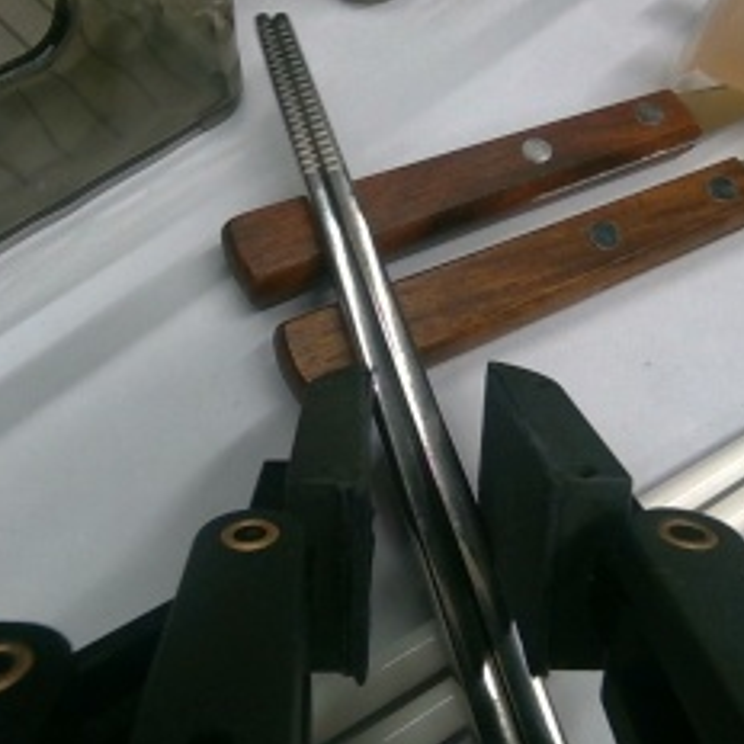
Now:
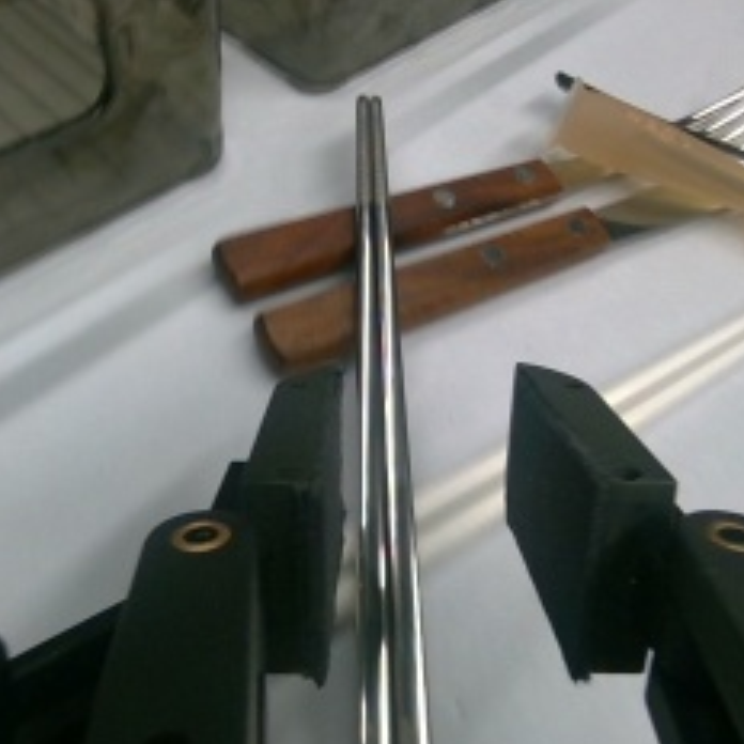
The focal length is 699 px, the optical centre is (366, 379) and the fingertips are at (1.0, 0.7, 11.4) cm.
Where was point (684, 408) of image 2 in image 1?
out of view
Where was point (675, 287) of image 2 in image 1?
out of view
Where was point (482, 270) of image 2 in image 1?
[588, 255]
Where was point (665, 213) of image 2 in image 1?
out of view
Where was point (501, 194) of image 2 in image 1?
[616, 141]
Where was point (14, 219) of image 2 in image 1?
out of view
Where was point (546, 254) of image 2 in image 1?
[678, 228]
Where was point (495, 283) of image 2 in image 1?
[606, 273]
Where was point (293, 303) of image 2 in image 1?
[326, 306]
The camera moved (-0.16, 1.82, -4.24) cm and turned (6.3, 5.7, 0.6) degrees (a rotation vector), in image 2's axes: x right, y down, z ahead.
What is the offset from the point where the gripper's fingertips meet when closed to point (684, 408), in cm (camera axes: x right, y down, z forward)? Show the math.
In image 1: out of view, so can't triangulate
Depth by eye ≈ 16.7 cm
Right of the camera = (x - centre x) · depth / focal length = (684 - 366) · 16.7 / 699 = 7.6 cm
Down from the camera = (y - centre y) · depth / focal length = (408 - 379) · 16.7 / 699 = 0.7 cm
Offset = (right, down, depth) - fingertips = (7.6, 0.7, 16.7) - (1.0, 0.7, 11.4) = (6.6, 0.0, 5.3) cm
Between the fingers? no
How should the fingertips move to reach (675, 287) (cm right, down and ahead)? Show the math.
In image 1: out of view, so can't triangulate
Depth by eye ≈ 19.0 cm
Right of the camera = (x - centre x) · depth / focal length = (675 - 366) · 19.0 / 699 = 8.4 cm
Down from the camera = (y - centre y) · depth / focal length = (287 - 379) · 19.0 / 699 = -2.5 cm
Offset = (right, down, depth) - fingertips = (8.4, -2.5, 19.0) - (1.0, 0.7, 11.4) = (7.4, -3.2, 7.6) cm
Between the fingers? no
